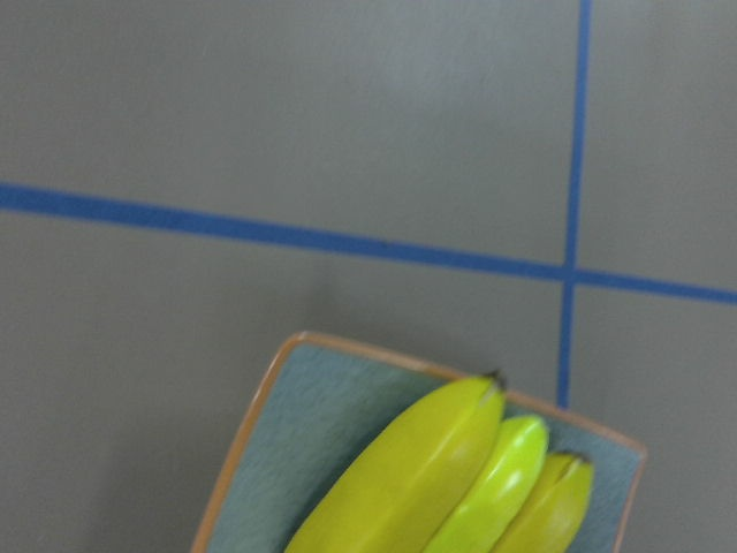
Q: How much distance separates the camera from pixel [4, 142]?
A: 0.210 m
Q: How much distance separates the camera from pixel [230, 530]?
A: 0.191 m
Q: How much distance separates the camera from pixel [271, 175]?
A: 0.259 m
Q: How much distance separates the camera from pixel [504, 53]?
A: 0.326 m
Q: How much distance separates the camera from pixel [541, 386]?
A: 0.335 m
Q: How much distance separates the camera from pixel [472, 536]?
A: 0.209 m
